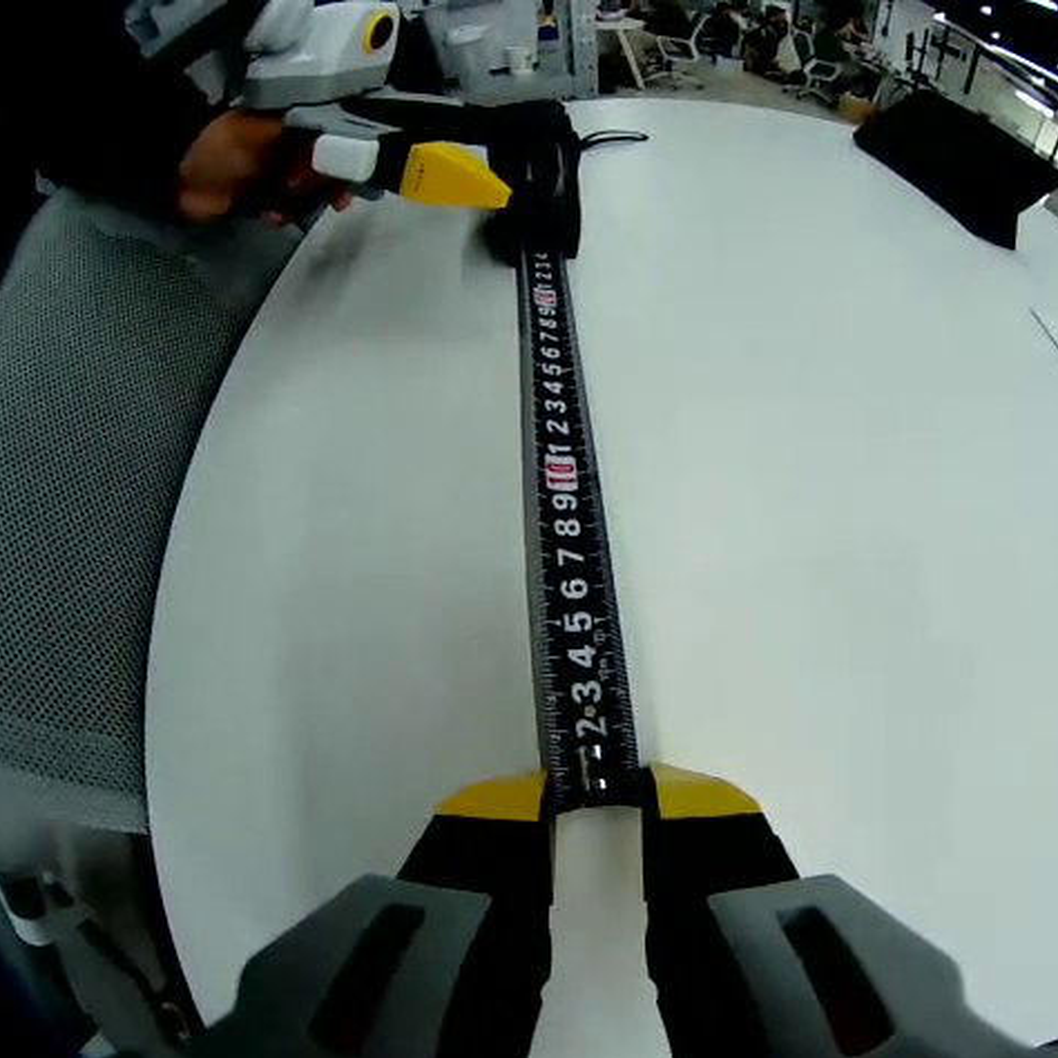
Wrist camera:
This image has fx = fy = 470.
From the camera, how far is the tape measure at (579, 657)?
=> 12.6 cm or so.
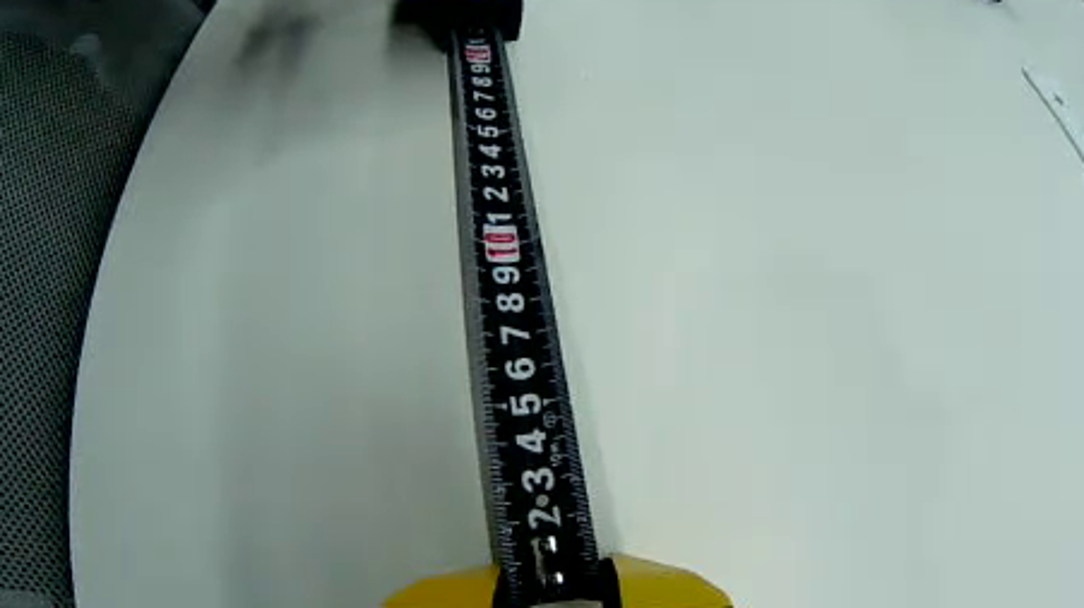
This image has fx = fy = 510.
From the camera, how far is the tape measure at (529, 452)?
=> 12.4 cm or so.
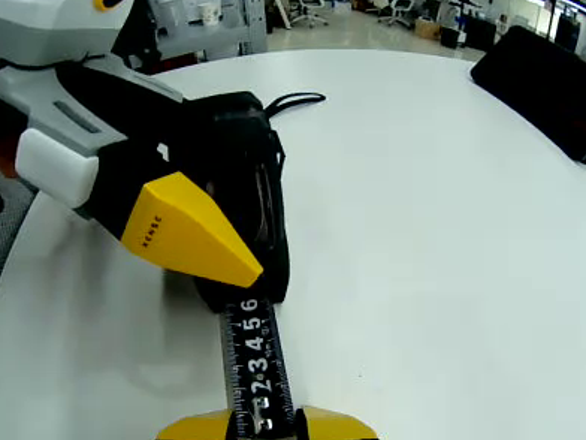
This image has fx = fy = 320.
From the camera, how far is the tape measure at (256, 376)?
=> 12.0 cm or so.
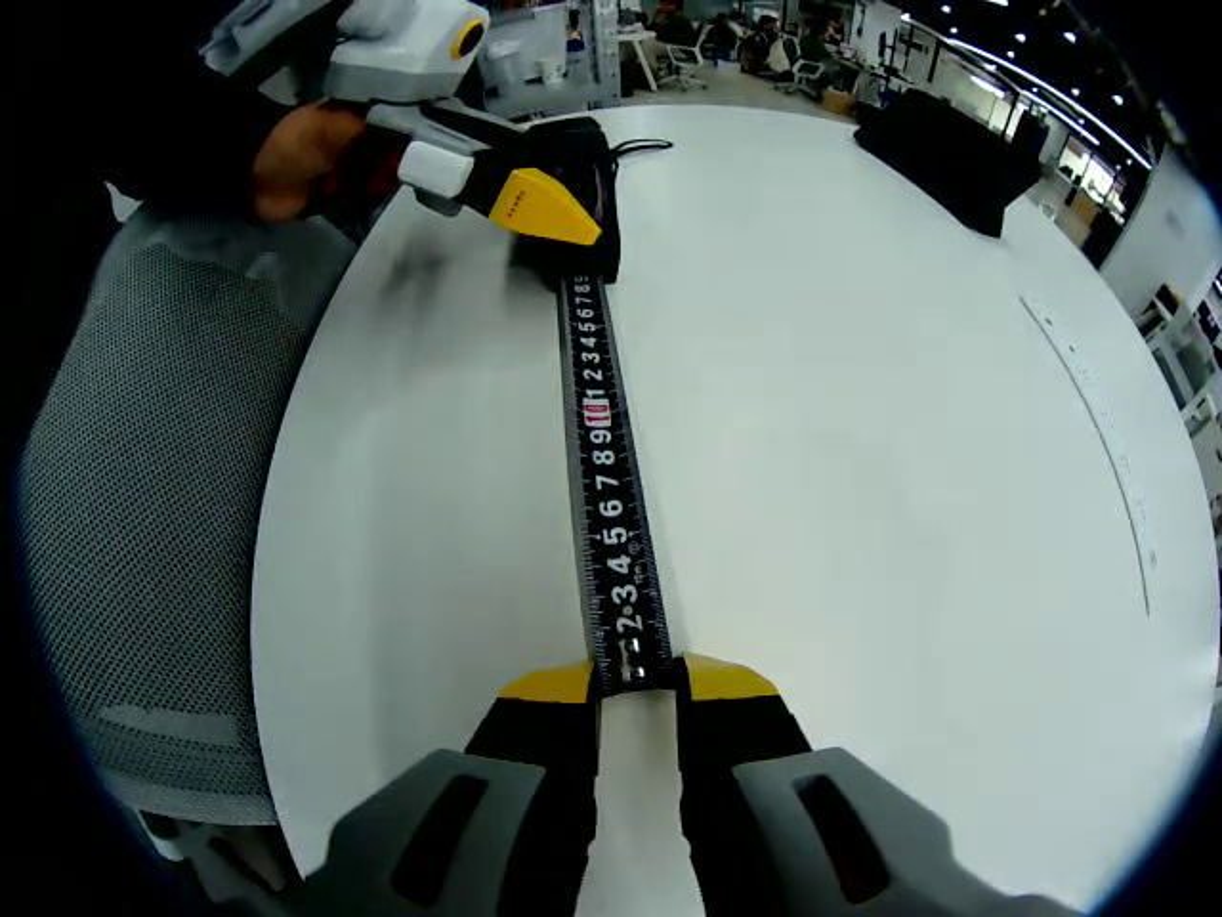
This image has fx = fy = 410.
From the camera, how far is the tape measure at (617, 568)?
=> 12.6 cm or so.
